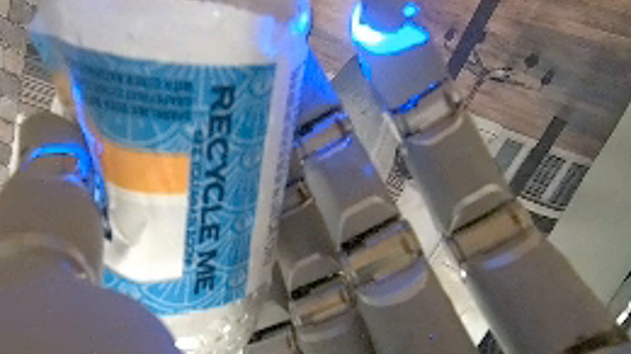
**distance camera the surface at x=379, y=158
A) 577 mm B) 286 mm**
A

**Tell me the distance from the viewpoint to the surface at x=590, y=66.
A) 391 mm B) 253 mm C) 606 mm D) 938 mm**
C

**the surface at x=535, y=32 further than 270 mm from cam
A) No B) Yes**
B

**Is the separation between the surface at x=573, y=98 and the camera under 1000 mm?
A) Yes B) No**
A

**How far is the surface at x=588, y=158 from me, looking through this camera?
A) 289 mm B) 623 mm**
B

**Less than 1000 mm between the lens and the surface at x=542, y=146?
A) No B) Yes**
B

